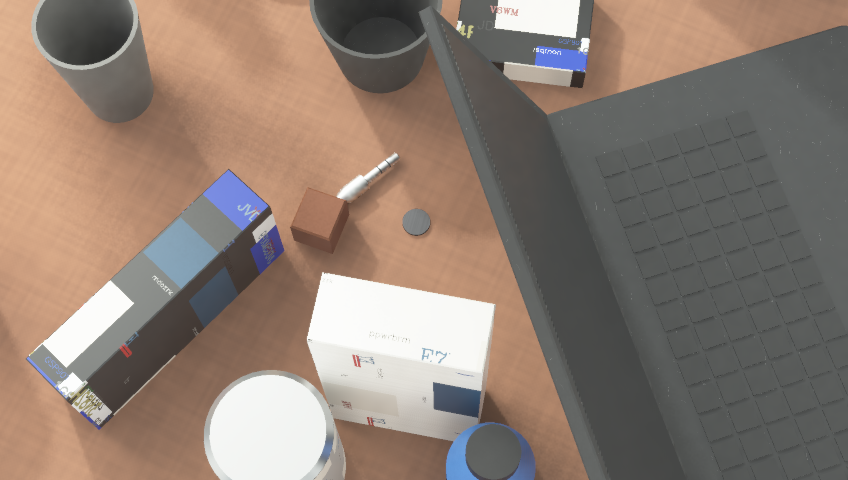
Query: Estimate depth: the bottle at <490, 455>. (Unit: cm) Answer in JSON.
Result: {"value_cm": 74.4}
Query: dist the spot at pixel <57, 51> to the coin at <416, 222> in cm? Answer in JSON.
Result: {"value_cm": 26.4}
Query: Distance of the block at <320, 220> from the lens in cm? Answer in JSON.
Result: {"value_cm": 91.3}
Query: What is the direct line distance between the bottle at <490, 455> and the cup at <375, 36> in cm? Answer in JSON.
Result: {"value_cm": 36.2}
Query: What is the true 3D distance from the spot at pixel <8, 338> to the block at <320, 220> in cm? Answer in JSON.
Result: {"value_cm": 22.1}
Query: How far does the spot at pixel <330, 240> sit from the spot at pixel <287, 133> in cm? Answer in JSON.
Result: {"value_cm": 9.9}
